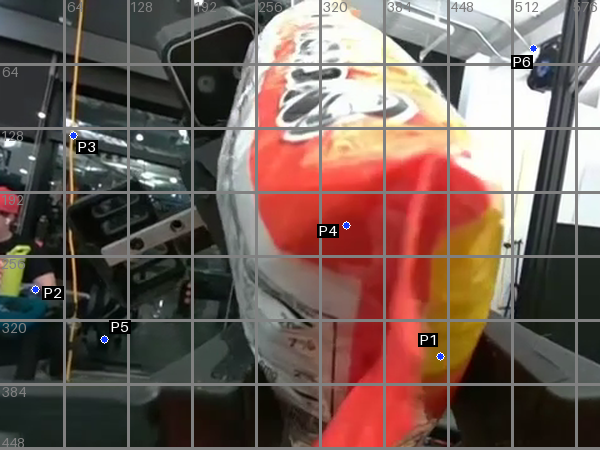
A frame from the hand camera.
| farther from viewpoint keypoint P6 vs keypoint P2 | keypoint P6 |
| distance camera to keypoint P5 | 328 cm |
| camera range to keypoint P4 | 5 cm |
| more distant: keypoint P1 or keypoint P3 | keypoint P3 |
